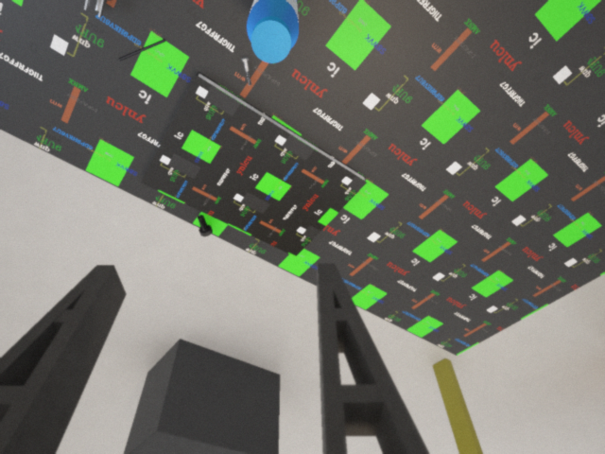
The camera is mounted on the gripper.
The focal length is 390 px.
Q: point (28,309) or the book near (249,169) nearer to camera
A: the book near (249,169)
Q: How far do you reckon the bolt near (247,69) is from the bottle near (273,28)?
A: 0.148 meters
Q: Looking at this photo, what's the depth of the bolt near (247,69)?
A: 0.423 meters
Q: In this image, which is closer: point (300,161) or the bottle near (273,28)?
A: the bottle near (273,28)
Q: Tell me which of point (196,306) and point (95,144) is more distant from the lens.
A: point (196,306)
